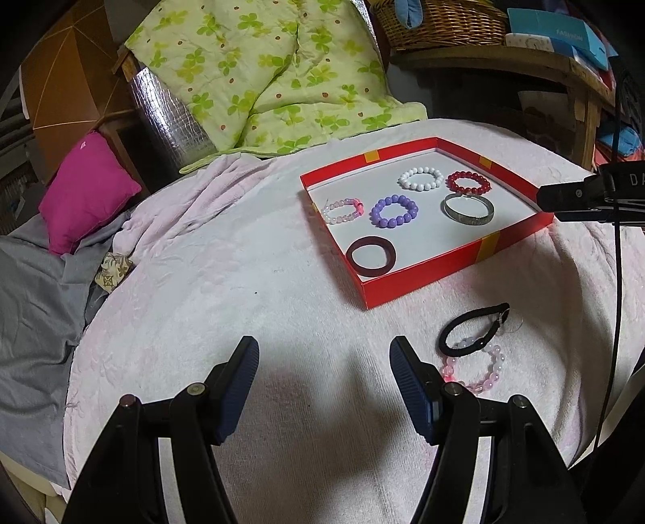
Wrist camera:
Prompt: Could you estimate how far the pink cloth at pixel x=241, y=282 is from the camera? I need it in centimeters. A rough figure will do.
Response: roughly 28 cm

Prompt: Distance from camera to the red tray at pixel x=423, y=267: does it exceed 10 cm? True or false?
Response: true

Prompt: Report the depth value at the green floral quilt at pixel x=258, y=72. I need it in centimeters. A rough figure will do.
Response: roughly 62 cm

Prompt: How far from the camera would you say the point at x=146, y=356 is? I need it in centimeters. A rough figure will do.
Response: roughly 24 cm

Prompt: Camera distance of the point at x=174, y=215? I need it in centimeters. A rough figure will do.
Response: roughly 50 cm

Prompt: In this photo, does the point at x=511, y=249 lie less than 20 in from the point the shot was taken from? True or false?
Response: true

